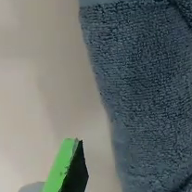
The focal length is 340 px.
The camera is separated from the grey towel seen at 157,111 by 0.185 metres.
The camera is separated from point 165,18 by 0.164 metres.
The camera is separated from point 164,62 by 0.173 metres.
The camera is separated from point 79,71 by 0.249 metres.
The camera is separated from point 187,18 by 0.166 metres.
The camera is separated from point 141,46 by 0.172 metres.
